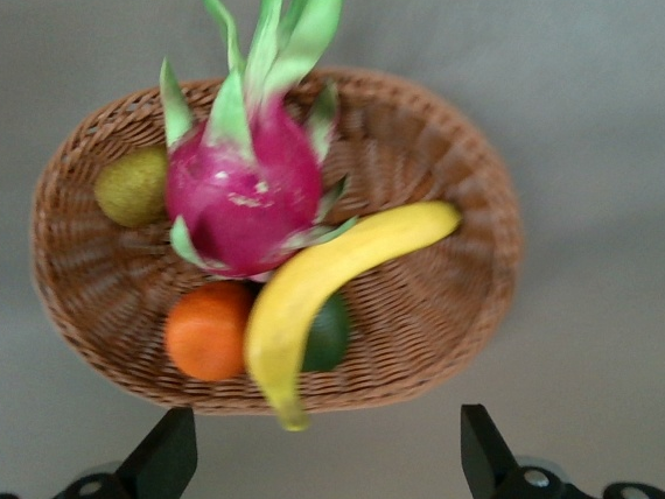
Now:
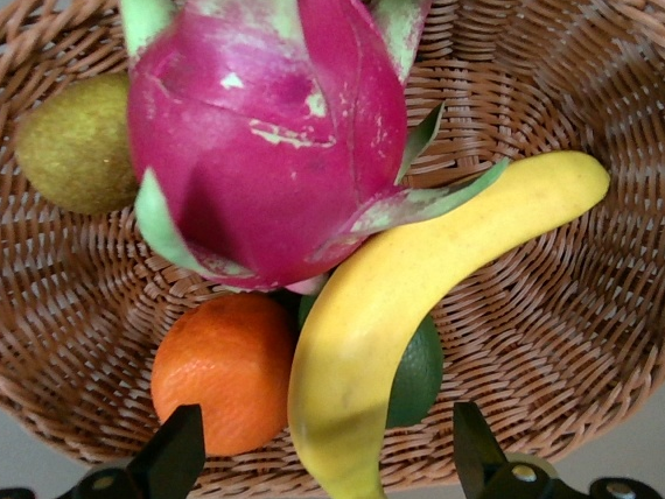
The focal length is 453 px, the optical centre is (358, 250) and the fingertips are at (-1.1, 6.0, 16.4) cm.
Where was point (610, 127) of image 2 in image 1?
[459, 190]
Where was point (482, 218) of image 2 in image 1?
[367, 242]
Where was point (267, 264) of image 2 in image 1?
[237, 263]
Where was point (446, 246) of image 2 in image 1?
[342, 257]
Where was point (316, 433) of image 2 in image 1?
[258, 357]
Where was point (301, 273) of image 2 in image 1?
[257, 269]
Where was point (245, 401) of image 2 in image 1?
[223, 346]
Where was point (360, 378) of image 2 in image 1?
[284, 329]
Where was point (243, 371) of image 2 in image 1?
[223, 327]
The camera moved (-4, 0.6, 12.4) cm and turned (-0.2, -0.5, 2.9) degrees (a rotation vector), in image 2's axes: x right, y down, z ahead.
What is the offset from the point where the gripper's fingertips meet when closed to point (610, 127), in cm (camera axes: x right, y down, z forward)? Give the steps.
Match in image 1: (459, 190)
Lens distortion: small
With the camera's turn undone = (459, 190) rotated by (0.2, 0.5, -2.9) degrees = (460, 183)
Parallax in x = 460 - 610 = -150 px
Pixels from centre = 460 - 358 = 102 px
Depth = (focal length * move right - pixels from centre * move ahead) / parallax = (453 * (-4) - 102 * 12.4) / (-150) = (-1812 - 1264.8) / (-150) = -3076.8 / (-150) = 20.5 cm
Right of the camera = (x - centre x) * depth / focal length = (610 - 358) * 20.5 / 453 = 11.4 cm
Down from the camera = (y - centre y) * depth / focal length = (127 - 250) * 20.5 / 453 = -5.6 cm
From the fingertips = (right, down, depth) - fingertips = (11.4, -5.6, 20.5) - (-1.1, 6.0, 16.4) = (12.5, -11.6, 4.1) cm
Between the fingers? no
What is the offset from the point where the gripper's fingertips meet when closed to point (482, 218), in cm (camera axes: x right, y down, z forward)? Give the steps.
Match in image 1: (367, 242)
Lens distortion: small
With the camera's turn undone = (367, 242) rotated by (0.2, 0.5, -2.9) degrees = (370, 240)
Parallax in x = 370 - 482 = -112 px
Pixels from centre = 370 - 358 = 12 px
Depth = (focal length * move right - pixels from centre * move ahead) / parallax = (453 * (-4) - 12 * 12.4) / (-112) = (-1812 - 148.8) / (-112) = -1960.8 / (-112) = 17.5 cm
Right of the camera = (x - centre x) * depth / focal length = (482 - 358) * 17.5 / 453 = 4.8 cm
Down from the camera = (y - centre y) * depth / focal length = (218 - 250) * 17.5 / 453 = -1.2 cm
From the fingertips = (right, down, depth) - fingertips = (4.8, -1.2, 17.5) - (-1.1, 6.0, 16.4) = (5.9, -7.2, 1.1) cm
Between the fingers? no
